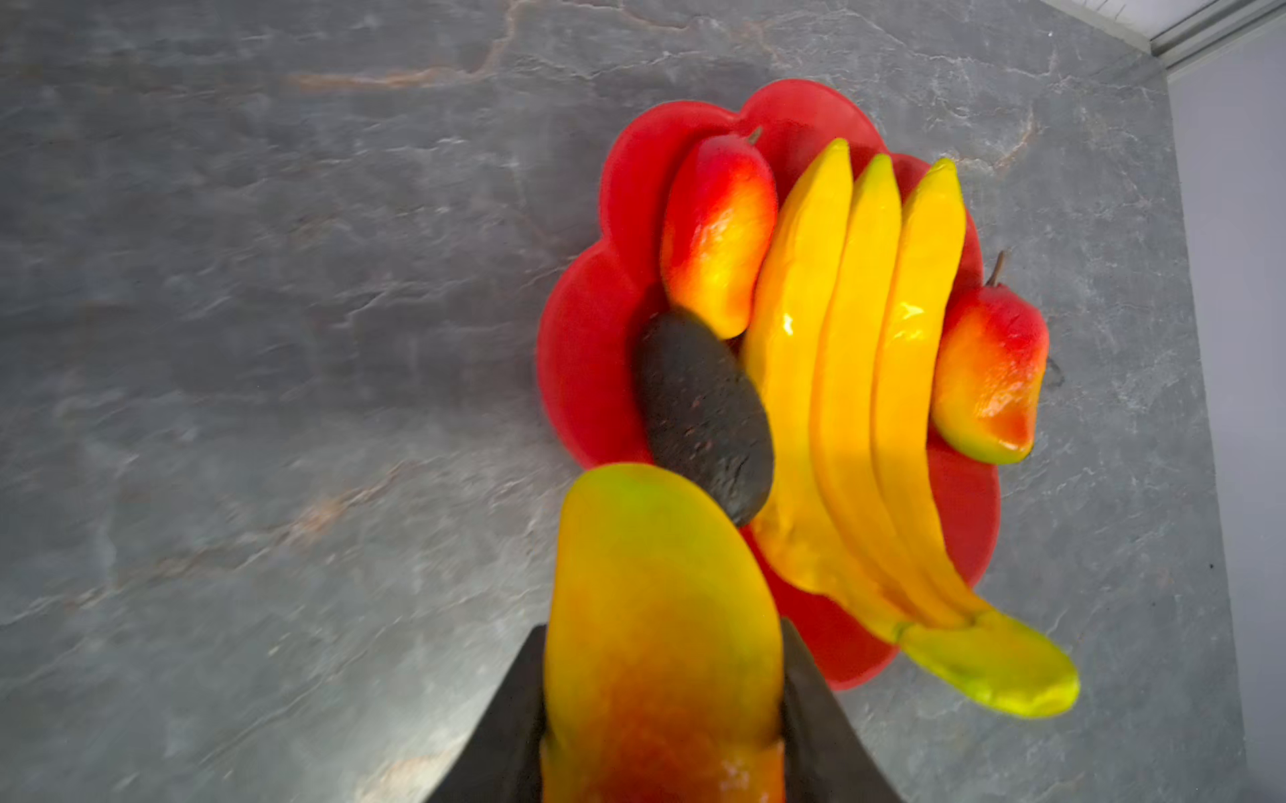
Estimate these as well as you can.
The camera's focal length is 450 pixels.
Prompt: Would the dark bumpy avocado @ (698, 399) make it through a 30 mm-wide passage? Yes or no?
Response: no

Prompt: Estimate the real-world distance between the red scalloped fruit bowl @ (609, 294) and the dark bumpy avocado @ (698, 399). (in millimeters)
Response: Somewhere around 55 mm.

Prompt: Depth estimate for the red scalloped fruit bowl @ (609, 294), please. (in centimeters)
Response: Approximately 18.7 cm.

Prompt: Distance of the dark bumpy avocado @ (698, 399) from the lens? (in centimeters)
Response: The depth is 18.3 cm.

